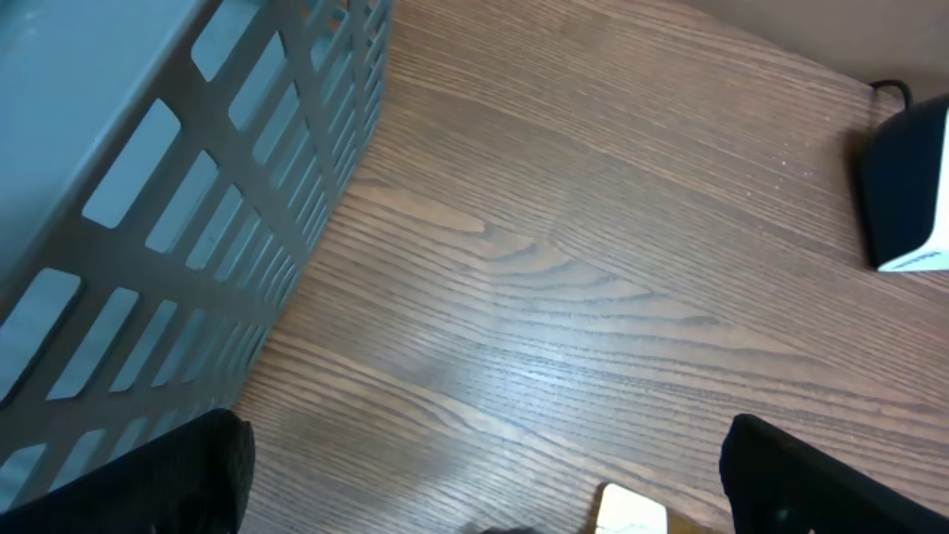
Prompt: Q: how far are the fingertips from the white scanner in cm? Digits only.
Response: 41.2

